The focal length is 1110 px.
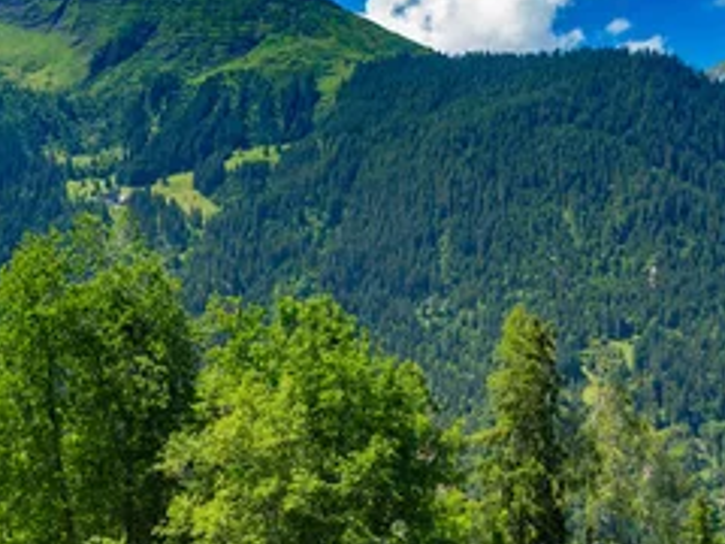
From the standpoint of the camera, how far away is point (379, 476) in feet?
85.9

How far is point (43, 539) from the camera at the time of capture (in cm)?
3217

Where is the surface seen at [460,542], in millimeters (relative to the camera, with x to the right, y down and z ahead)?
(2510, 7193, 30119)

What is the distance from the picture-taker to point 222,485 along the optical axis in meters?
26.3

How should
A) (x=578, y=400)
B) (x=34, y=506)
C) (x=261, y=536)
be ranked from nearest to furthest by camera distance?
(x=261, y=536), (x=34, y=506), (x=578, y=400)

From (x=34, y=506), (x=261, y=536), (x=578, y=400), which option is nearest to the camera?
(x=261, y=536)

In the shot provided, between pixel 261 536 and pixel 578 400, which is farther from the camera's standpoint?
pixel 578 400

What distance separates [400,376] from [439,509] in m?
3.52

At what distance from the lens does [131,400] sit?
32.9m

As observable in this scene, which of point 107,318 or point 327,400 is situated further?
point 107,318

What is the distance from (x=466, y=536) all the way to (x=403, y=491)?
576 cm

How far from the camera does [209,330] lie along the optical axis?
34.2 metres

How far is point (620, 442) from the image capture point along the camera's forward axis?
35905 millimetres

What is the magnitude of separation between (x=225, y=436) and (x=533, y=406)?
1267 centimetres

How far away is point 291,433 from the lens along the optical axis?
25.6m

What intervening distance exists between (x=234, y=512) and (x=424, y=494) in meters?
5.27

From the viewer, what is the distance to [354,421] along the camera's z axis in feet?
90.8

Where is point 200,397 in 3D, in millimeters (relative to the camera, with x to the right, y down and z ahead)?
(-4638, 3653, 31694)

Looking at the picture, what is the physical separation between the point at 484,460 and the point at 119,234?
13311 mm

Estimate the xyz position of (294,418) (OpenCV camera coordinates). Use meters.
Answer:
(-1.59, 3.43, 25.86)

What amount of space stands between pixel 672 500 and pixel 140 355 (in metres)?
16.9

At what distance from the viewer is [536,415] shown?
116 feet

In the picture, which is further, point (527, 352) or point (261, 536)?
point (527, 352)
